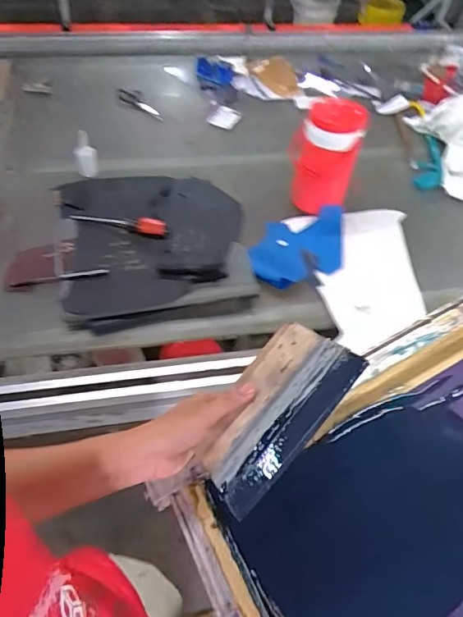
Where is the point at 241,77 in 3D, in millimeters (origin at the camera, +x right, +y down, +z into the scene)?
(32, -727, 1478)

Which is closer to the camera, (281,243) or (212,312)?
(212,312)

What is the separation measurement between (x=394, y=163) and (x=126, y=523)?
133.9 centimetres

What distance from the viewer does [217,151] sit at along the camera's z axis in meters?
1.278

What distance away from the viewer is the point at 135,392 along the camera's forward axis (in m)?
0.810

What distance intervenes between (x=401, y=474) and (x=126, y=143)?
1.121 meters

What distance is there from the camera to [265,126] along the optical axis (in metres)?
1.351

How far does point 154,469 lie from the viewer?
484 mm

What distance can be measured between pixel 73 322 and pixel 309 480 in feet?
1.811

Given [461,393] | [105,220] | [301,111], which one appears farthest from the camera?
[301,111]

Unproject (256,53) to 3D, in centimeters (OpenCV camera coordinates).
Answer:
(8.4, -86.0, 158.6)

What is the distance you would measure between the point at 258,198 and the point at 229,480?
0.882 m

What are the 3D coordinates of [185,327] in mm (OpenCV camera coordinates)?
(-91, 38, 924)

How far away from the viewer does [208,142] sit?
1.301m

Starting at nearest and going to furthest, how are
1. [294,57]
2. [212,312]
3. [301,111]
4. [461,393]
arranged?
[461,393] → [212,312] → [301,111] → [294,57]

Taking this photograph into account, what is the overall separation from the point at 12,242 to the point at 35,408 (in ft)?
1.330

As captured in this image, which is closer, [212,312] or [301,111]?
[212,312]

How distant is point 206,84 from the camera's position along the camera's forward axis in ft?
4.723

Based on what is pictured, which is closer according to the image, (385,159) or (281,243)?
(281,243)

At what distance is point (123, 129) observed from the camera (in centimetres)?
132.4

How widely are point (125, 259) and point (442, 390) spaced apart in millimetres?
687

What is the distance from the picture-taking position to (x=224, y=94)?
1.451m

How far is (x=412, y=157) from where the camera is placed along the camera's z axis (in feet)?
4.330
